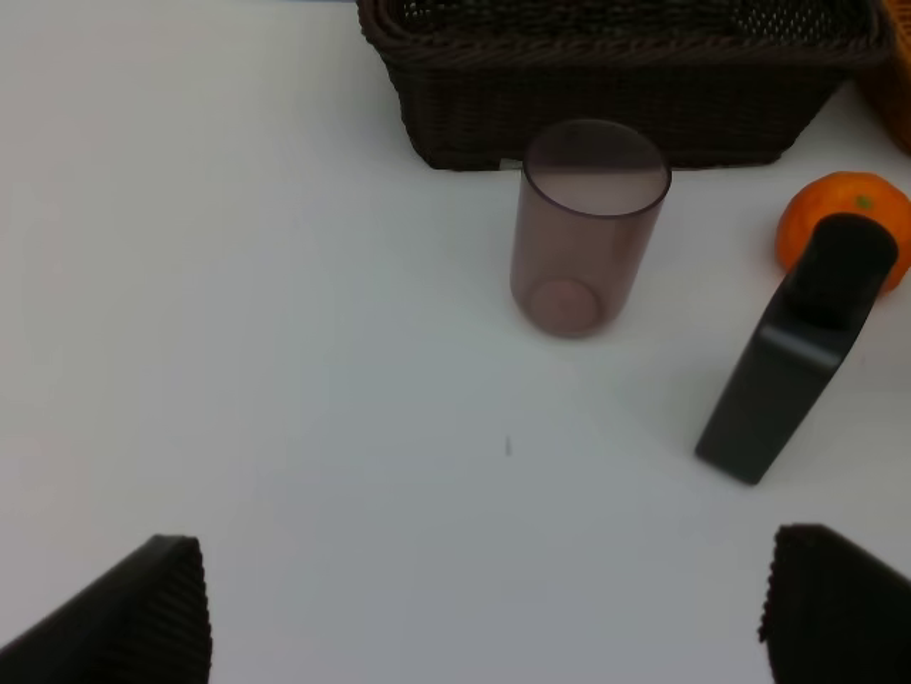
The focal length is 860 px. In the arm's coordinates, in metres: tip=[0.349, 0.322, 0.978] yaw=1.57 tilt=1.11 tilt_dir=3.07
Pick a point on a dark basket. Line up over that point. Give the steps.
Dark basket: at (627, 73)
Where the gripper would land: below the image
Gap right in the image ≈ 0.105 m
Gap up in the image ≈ 0.344 m
Image right, in the arm's axes = (cos(yaw), sin(yaw)) = (cos(1.57), sin(1.57)) = (0.001, 1.000)
Image up, in the arm's axes = (-sin(yaw), cos(yaw)) = (-1.000, 0.001)
Move = gap right * image right + gap up * image up = 0.105 * (0.001, 1.000) + 0.344 * (-1.000, 0.001) = (-0.344, 0.105) m
New position = tip + move = (0.349, 0.322) + (-0.344, 0.105) = (0.005, 0.427) m
Length of the move = sqrt((-0.344)^2 + 0.105^2) = 0.360 m
Already lined up (within 0.02 m)? 0.360 >= 0.02, so no
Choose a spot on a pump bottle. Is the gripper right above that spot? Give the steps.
Pump bottle: at (797, 364)
Where the gripper would land: below the image
Gap right in the image ≈ 0.148 m
Gap up in the image ≈ 0.155 m
Image right, in the arm's axes = (cos(yaw), sin(yaw)) = (cos(1.57), sin(1.57)) = (0.001, 1.000)
Image up, in the arm's axes = (-sin(yaw), cos(yaw)) = (-1.000, 0.001)
Move = gap right * image right + gap up * image up = 0.148 * (0.001, 1.000) + 0.155 * (-1.000, 0.001) = (-0.155, 0.148) m
New position = tip + move = (0.349, 0.322) + (-0.155, 0.148) = (0.194, 0.470) m
Length of the move = sqrt((-0.155)^2 + 0.148^2) = 0.214 m
Lined up (within 0.02 m)? 0.214 >= 0.02, so no
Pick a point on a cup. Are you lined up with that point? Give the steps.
Cup: at (587, 230)
Where the gripper would land: below the image
Gap right in the image ≈ 0.074 m
Gap up in the image ≈ 0.232 m
Image right, in the arm's axes = (cos(yaw), sin(yaw)) = (cos(1.57), sin(1.57)) = (0.001, 1.000)
Image up, in the arm's axes = (-sin(yaw), cos(yaw)) = (-1.000, 0.001)
Move = gap right * image right + gap up * image up = 0.074 * (0.001, 1.000) + 0.232 * (-1.000, 0.001) = (-0.232, 0.074) m
New position = tip + move = (0.349, 0.322) + (-0.232, 0.074) = (0.117, 0.396) m
Length of the move = sqrt((-0.232)^2 + 0.074^2) = 0.244 m
Lined up (within 0.02 m)? 0.244 >= 0.02, so no
